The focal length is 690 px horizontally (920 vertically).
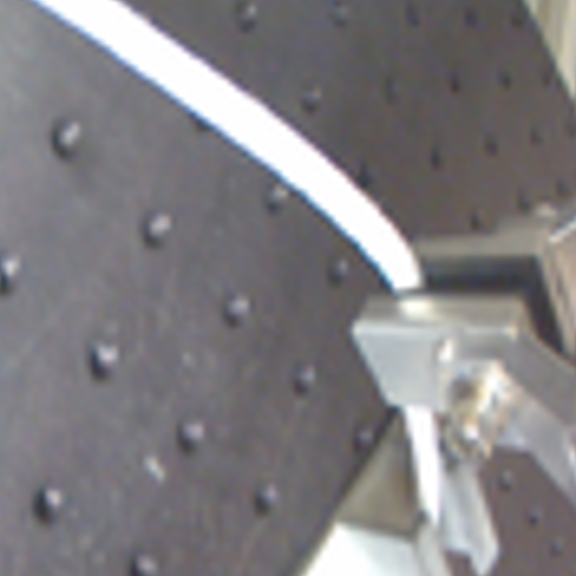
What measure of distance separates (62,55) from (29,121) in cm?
1.3

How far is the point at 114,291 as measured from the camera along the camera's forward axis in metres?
0.14

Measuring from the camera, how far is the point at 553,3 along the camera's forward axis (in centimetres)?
35.1

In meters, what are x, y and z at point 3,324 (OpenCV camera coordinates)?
(-0.055, 0.005, 0.124)

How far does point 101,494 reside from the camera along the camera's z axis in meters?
0.14

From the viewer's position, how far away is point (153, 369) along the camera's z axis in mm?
146

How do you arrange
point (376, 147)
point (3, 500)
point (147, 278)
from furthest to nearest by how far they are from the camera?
point (376, 147), point (147, 278), point (3, 500)

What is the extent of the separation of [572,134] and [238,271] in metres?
0.19

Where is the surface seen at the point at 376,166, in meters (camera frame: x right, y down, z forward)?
(0.026, -0.026, 0.197)

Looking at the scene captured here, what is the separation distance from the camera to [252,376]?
0.16m

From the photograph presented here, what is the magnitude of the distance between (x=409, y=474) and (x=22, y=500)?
106mm

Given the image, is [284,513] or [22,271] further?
[284,513]

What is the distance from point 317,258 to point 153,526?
0.222 feet

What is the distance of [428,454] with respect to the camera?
0.17 m

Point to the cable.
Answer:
[206,94]

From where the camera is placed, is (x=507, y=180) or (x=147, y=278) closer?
(x=147, y=278)

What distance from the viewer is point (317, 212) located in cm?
17.9

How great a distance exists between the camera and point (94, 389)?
13.6cm
